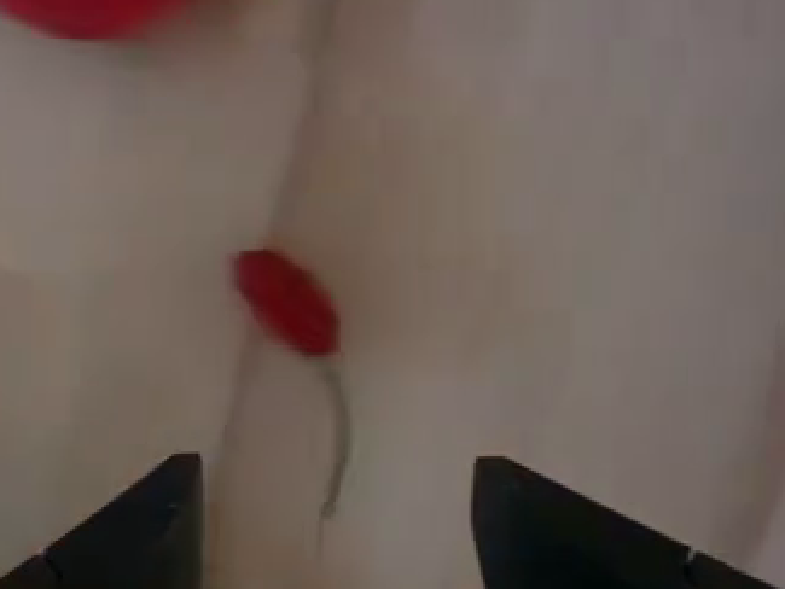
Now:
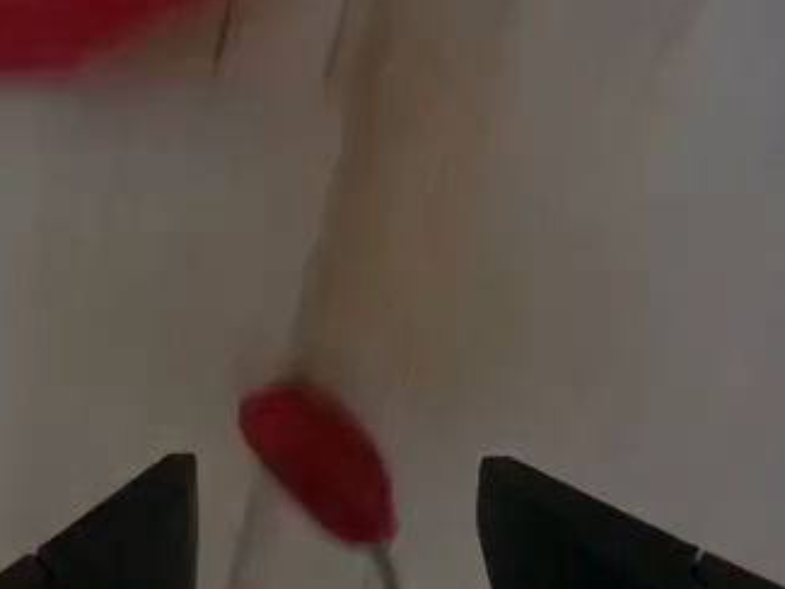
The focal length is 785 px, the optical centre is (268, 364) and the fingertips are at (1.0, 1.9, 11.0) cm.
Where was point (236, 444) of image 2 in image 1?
[233, 299]
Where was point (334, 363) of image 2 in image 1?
[299, 234]
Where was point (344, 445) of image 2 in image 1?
[304, 287]
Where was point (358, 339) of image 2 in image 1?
[317, 221]
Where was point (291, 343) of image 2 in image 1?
[269, 223]
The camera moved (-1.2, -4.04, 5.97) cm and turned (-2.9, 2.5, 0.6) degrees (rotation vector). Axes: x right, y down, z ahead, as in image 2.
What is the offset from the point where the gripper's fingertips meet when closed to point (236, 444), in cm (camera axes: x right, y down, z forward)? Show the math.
Same point in image 1: (233, 299)
Lens distortion: small
Corrected for the turn = (233, 299) rotated by (2.9, -2.5, -0.6) degrees = (197, 259)
Disparity in y = 259 - 444 = -185 px
Pixels from centre = 259 - 364 = -105 px
Depth = (focal length * move down - pixels from centre * move ahead) / disparity = (785 * (-4.04) - (-105) * 5.97) / (-185) = (-3171.4 - (-626.85)) / (-185) = -2544.55 / (-185) = 13.8 cm
Right of the camera = (x - centre x) * depth / focal length = (236 - 268) * 13.8 / 785 = -0.6 cm
Down from the camera = (y - centre y) * depth / focal length = (444 - 364) * 13.8 / 785 = 1.4 cm
From the fingertips = (right, down, depth) - fingertips = (-0.6, 1.4, 13.8) - (1.0, 1.9, 11.0) = (-1.6, -0.5, 2.8) cm
Between the fingers? no
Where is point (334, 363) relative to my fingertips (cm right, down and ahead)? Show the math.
Same point in image 1: (299, 234)
Lens distortion: small
Corrected for the turn = (299, 234) rotated by (2.9, -2.5, -0.6) degrees = (263, 193)
Disparity in y = 193 - 363 = -170 px
Pixels from centre = 193 - 364 = -171 px
Depth = (focal length * move down - pixels from centre * move ahead) / disparity = (785 * (-4.04) - (-171) * 5.97) / (-170) = (-3171.4 - (-1020.87)) / (-170) = -2150.53 / (-170) = 12.7 cm
Right of the camera = (x - centre x) * depth / focal length = (334 - 268) * 12.7 / 785 = 1.1 cm
Down from the camera = (y - centre y) * depth / focal length = (363 - 364) * 12.7 / 785 = 0.0 cm
From the fingertips = (right, down, depth) - fingertips = (1.1, 0.0, 12.7) - (1.0, 1.9, 11.0) = (0.1, -1.9, 1.7) cm
Between the fingers? no
